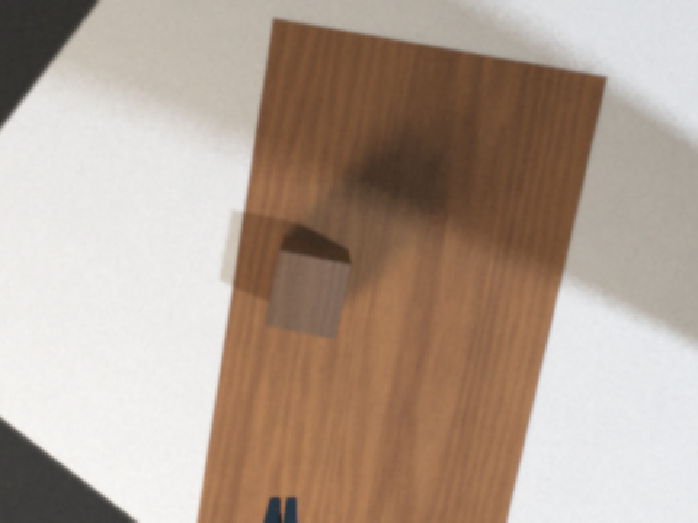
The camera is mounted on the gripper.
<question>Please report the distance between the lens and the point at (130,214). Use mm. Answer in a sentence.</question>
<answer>The point at (130,214) has a depth from the camera of 468 mm.</answer>
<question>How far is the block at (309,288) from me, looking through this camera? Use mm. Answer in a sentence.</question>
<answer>In camera coordinates, the block at (309,288) has a depth of 420 mm.</answer>
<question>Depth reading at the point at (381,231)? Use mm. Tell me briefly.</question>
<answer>The depth of the point at (381,231) is 476 mm.</answer>
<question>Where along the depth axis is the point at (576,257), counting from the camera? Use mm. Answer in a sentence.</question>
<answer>The distance from the camera to the point at (576,257) comes out to 484 mm.</answer>
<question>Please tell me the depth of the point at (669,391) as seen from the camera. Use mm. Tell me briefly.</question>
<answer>The point at (669,391) sits 501 mm from the camera.</answer>
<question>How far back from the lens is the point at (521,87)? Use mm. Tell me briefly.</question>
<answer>The point at (521,87) sits 465 mm from the camera.</answer>
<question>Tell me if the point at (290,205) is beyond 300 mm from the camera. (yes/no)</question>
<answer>Yes</answer>
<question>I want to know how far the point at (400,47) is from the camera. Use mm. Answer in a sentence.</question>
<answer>In camera coordinates, the point at (400,47) has a depth of 458 mm.</answer>
